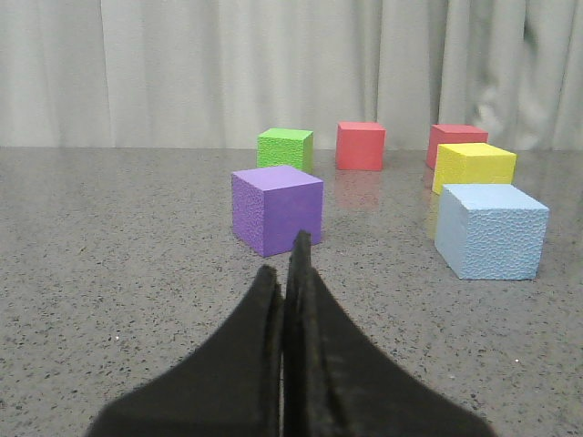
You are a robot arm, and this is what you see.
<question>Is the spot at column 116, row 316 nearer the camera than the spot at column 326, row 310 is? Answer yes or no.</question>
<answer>No</answer>
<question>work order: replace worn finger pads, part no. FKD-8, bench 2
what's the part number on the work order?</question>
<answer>FKD-8</answer>
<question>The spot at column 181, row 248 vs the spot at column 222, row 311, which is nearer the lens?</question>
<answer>The spot at column 222, row 311 is nearer the lens.</answer>
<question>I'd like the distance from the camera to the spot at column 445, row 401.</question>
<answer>Maybe 2.4 in.</answer>
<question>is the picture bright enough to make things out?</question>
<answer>yes, it's bright and clear</answer>
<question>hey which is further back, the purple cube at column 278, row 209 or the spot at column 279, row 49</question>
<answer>The spot at column 279, row 49 is more distant.</answer>
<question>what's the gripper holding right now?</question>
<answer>nothing, it's not holding anything</answer>
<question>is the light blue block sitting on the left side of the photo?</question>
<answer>no, the light blue block is on the right side.</answer>
